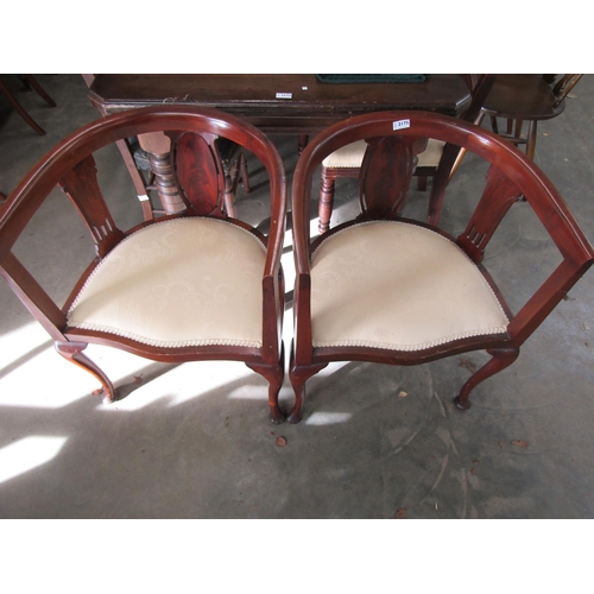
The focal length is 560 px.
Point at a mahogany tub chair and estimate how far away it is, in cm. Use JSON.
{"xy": [415, 259], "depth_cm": 137.4}
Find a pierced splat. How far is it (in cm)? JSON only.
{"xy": [92, 204], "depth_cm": 133.7}
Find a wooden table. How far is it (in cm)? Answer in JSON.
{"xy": [278, 99], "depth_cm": 142.1}
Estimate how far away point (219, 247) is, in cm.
137.6
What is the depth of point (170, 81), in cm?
145.0
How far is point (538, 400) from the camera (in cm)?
164.6
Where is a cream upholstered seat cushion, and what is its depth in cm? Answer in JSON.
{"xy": [177, 286], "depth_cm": 130.0}
